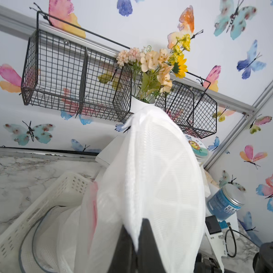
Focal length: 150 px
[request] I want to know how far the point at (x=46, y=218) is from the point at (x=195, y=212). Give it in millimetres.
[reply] About 433 mm.
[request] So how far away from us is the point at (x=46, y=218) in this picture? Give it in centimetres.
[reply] It's about 41.3 cm away.
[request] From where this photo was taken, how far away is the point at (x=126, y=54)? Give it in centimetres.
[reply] The depth is 41.2 cm.
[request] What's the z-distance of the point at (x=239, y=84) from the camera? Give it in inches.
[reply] I'd estimate 25.7 in.
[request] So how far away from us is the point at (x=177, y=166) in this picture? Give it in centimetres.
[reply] Roughly 13.9 cm from the viewpoint.
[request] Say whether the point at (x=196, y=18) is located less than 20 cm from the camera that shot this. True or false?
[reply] false
